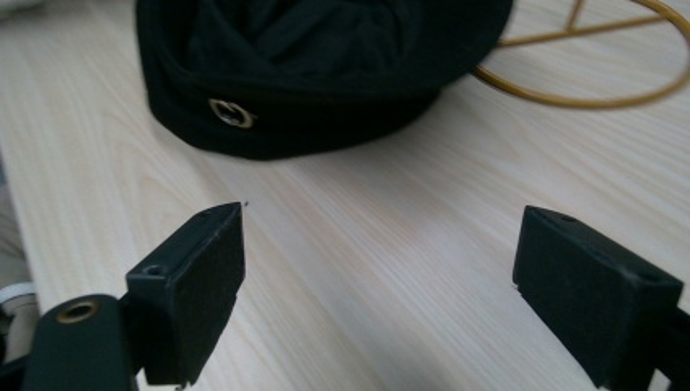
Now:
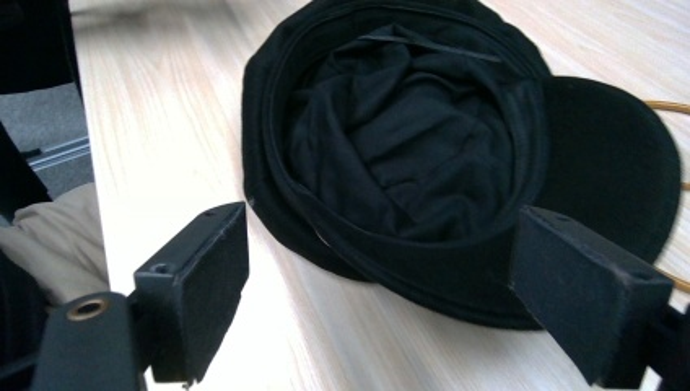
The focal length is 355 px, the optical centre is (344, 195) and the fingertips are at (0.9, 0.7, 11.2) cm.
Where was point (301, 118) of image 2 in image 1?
[195, 33]
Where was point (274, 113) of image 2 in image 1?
[163, 26]
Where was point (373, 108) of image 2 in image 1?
[266, 19]
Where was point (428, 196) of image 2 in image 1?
[327, 76]
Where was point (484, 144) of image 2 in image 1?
[367, 19]
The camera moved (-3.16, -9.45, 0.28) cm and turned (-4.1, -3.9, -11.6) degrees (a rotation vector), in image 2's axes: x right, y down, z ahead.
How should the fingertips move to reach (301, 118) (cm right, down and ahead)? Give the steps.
Same point in image 1: (195, 33)
Lens distortion: small
With the camera's turn undone = (195, 33) rotated by (4.1, 3.9, 11.6) degrees = (256, -20)
Disparity in y = -20 - 118 = -138 px
Pixels from centre = -20 - 195 = -215 px
Depth = (focal length * move down - pixels from centre * move ahead) / disparity = (355 * (-9.45) - (-215) * 0.28) / (-138) = (-3354.75 - (-60.2)) / (-138) = -3294.55 / (-138) = 23.9 cm
Right of the camera = (x - centre x) * depth / focal length = (301 - 344) * 23.9 / 355 = -2.9 cm
Down from the camera = (y - centre y) * depth / focal length = (118 - 195) * 23.9 / 355 = -5.2 cm
From the fingertips = (right, down, depth) - fingertips = (-2.9, -5.2, 23.9) - (0.9, 0.7, 11.2) = (-3.8, -5.9, 12.7) cm
Between the fingers? no
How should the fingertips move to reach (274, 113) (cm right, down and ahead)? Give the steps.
Same point in image 1: (163, 26)
Lens distortion: small
With the camera's turn undone = (163, 26) rotated by (4.1, 3.9, 11.6) degrees = (226, -32)
Disparity in y = -32 - 113 = -145 px
Pixels from centre = -32 - 195 = -227 px
Depth = (focal length * move down - pixels from centre * move ahead) / disparity = (355 * (-9.45) - (-227) * 0.28) / (-145) = (-3354.75 - (-63.56)) / (-145) = -3291.19 / (-145) = 22.7 cm
Right of the camera = (x - centre x) * depth / focal length = (274 - 344) * 22.7 / 355 = -4.5 cm
Down from the camera = (y - centre y) * depth / focal length = (113 - 195) * 22.7 / 355 = -5.2 cm
From the fingertips = (right, down, depth) - fingertips = (-4.5, -5.2, 22.7) - (0.9, 0.7, 11.2) = (-5.4, -5.9, 11.5) cm
Between the fingers? no
